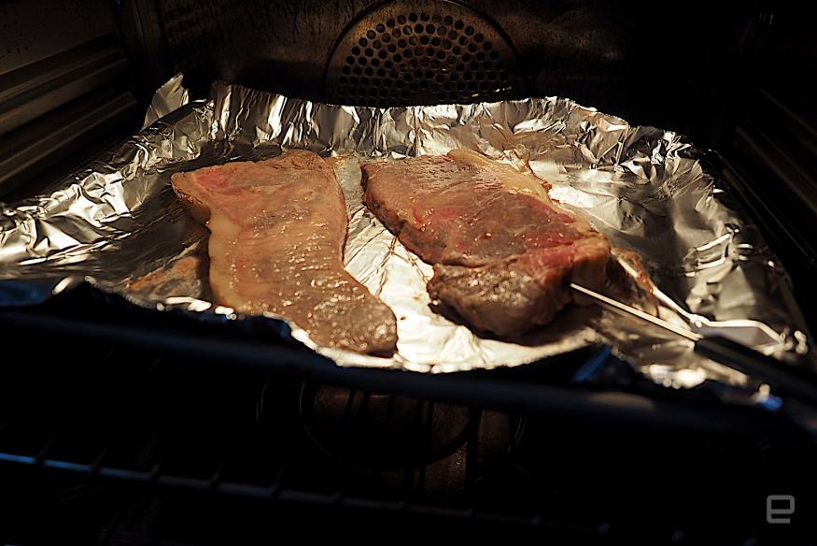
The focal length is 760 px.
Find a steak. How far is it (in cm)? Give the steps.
Position in the image: (487, 237)
Edge pixels: (364, 166), (598, 288)
Span in the image = sqrt((598 - 364)**2 + (288 - 166)**2) = 264 px
Real span ~ 16.0 cm
Distance = focal length * real span / span in the image = 760 * 16.0 / 264 = 46.1 cm
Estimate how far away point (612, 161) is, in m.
0.56
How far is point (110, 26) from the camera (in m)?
0.56
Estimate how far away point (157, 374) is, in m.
0.46
